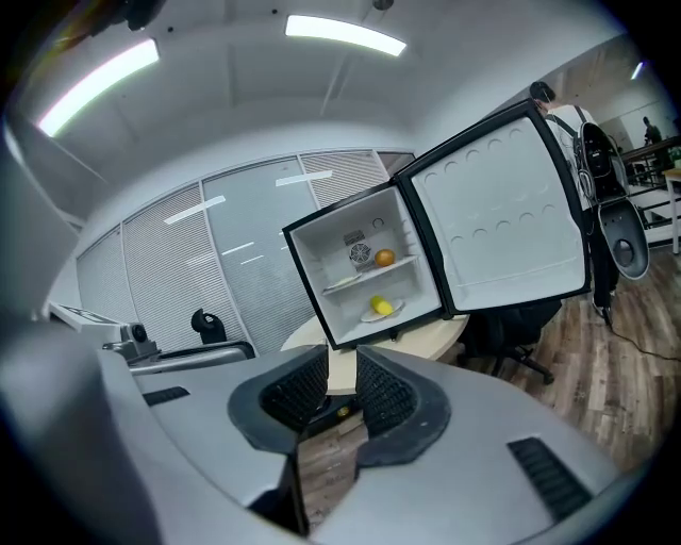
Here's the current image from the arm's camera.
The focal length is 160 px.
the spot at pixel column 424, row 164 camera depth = 34.1 cm
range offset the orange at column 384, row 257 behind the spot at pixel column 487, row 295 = 23.9 cm
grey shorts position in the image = no grey shorts visible
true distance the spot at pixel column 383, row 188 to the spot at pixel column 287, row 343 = 84.4 cm
